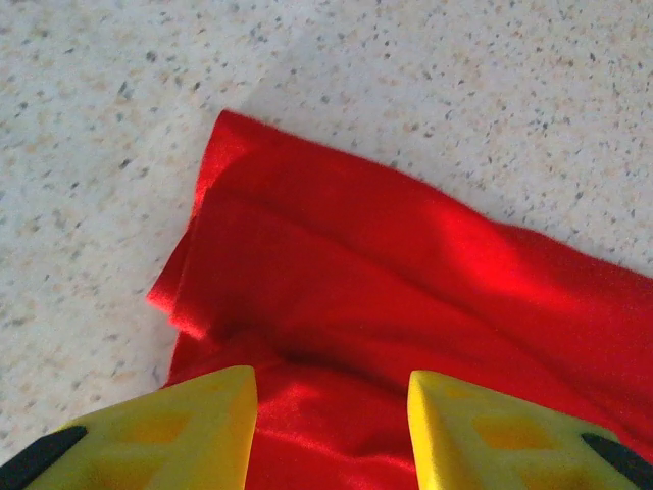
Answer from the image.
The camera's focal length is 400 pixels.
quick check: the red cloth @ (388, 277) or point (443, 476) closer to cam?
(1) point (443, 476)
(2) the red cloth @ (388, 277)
1

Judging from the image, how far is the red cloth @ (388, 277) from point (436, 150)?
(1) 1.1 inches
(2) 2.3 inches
2

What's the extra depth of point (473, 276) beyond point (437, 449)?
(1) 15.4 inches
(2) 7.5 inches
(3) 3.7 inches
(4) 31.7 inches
3

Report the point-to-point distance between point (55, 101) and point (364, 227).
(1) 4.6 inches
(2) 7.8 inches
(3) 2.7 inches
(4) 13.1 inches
1

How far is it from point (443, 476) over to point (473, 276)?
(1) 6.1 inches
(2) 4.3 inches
2

